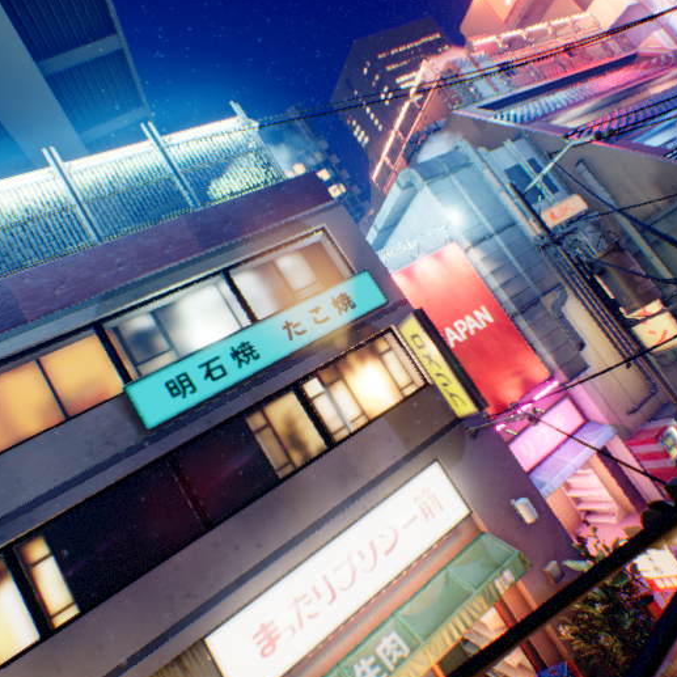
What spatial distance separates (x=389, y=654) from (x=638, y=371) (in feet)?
38.8

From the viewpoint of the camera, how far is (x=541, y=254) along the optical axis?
14.3m

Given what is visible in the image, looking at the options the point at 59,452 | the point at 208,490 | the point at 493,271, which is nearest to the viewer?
the point at 59,452

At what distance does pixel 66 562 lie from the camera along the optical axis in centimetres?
736

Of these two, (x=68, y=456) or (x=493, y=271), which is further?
(x=493, y=271)

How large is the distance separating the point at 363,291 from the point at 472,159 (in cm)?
792

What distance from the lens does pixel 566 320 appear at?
13324mm

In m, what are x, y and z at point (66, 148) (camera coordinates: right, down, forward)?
(-11.49, -8.01, 18.22)

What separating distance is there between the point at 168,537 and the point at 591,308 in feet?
45.5

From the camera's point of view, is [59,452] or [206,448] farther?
[206,448]

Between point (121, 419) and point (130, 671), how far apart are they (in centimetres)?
401

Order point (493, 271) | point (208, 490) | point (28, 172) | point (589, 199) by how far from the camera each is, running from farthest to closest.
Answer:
point (28, 172) → point (589, 199) → point (493, 271) → point (208, 490)

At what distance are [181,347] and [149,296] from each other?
4.02ft

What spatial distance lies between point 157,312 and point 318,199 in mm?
4674

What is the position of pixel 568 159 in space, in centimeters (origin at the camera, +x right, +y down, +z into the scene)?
(921, -715, 1675)

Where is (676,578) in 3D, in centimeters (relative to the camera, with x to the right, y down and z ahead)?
(697, 494, 834)

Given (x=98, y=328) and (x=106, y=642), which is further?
(x=98, y=328)

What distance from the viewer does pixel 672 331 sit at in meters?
12.5

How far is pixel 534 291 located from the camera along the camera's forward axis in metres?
13.1

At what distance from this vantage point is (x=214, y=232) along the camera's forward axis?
31.2ft

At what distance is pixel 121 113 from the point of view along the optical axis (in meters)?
20.1

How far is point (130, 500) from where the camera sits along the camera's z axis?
7914 mm

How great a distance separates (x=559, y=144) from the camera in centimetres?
1681
